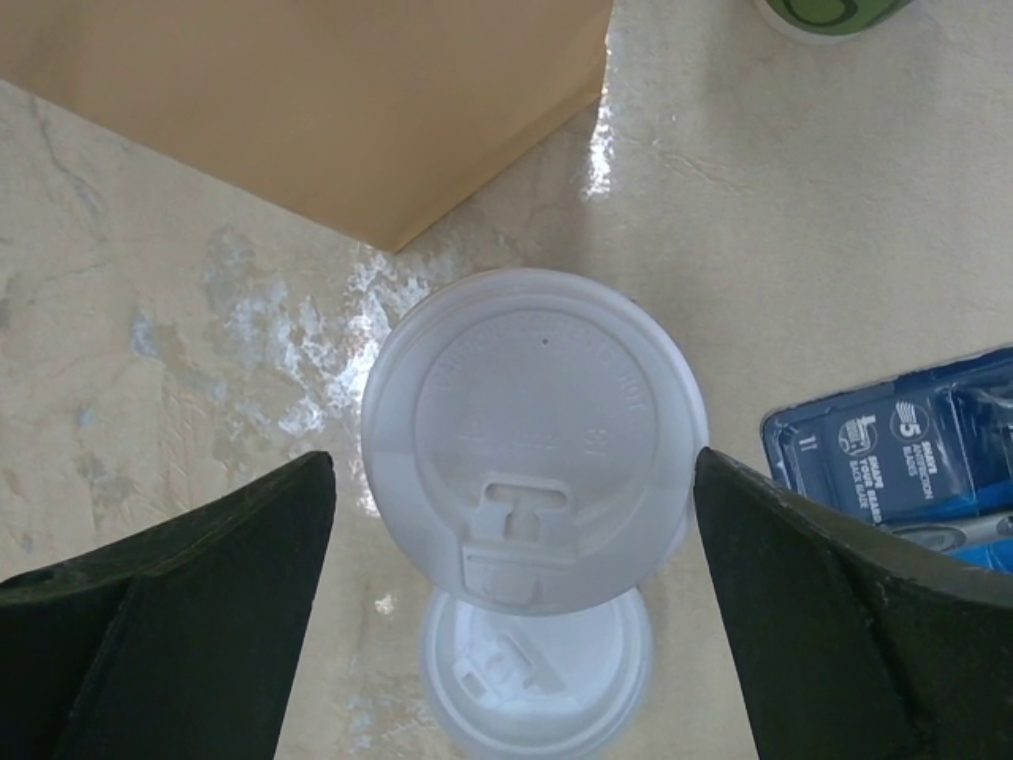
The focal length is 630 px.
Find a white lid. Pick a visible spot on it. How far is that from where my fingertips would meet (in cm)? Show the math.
Where the fingertips would meet: pixel (513, 464), depth ≈ 14.9 cm
White lid: pixel (535, 423), depth ≈ 14.8 cm
Ahead = object depth − fingertip depth = 14.8 − 14.9 = -0.1 cm
Right of the fingertips ≈ 0.5 cm
Down from the fingertips ≈ -1.0 cm
Total distance = √(ahead² + right² + down²) = √((-0.1)² + 0.5² + (-1.0)²) = 1.1 cm
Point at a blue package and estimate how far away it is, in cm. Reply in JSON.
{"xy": [906, 452], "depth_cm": 25.6}
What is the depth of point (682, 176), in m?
0.256
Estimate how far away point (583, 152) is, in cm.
25.8
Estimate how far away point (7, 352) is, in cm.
28.6
